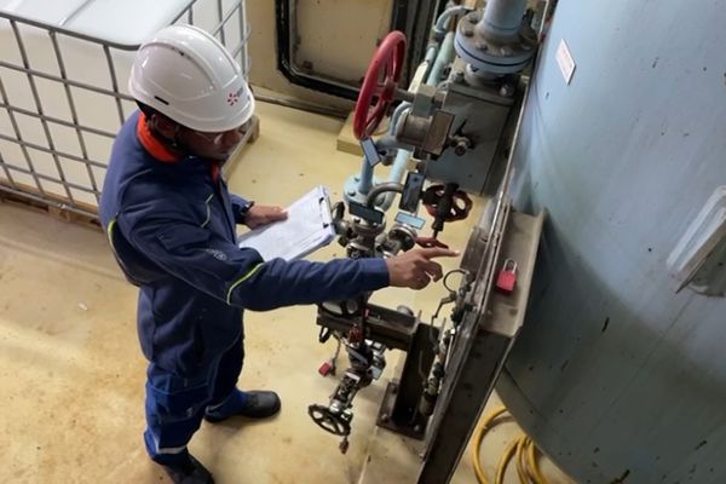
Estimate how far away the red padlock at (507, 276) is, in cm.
80.8
